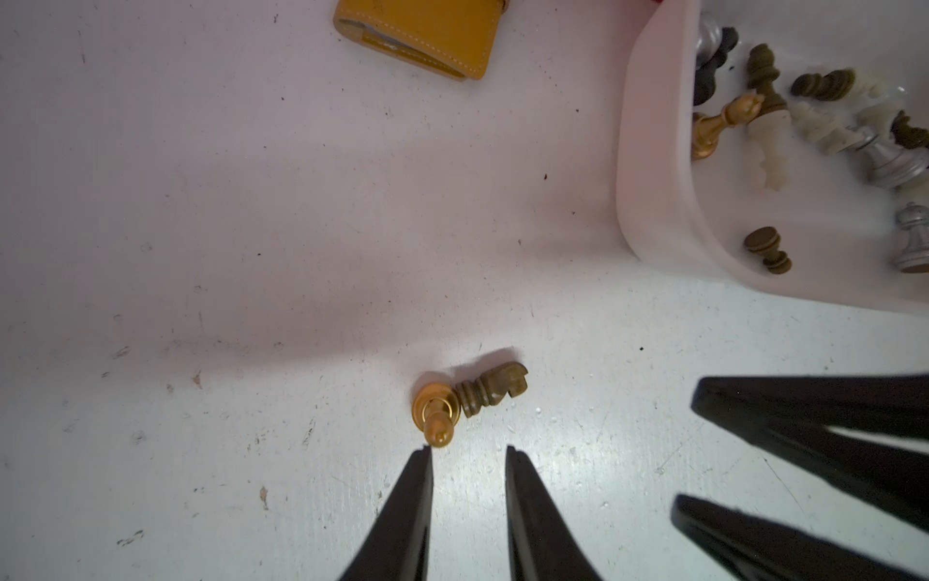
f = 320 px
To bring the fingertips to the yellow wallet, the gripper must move 1.3 cm to the left, 11.9 cm up and 13.5 cm forward.
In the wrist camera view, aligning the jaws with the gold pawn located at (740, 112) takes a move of 13.7 cm to the right and 8.7 cm up.
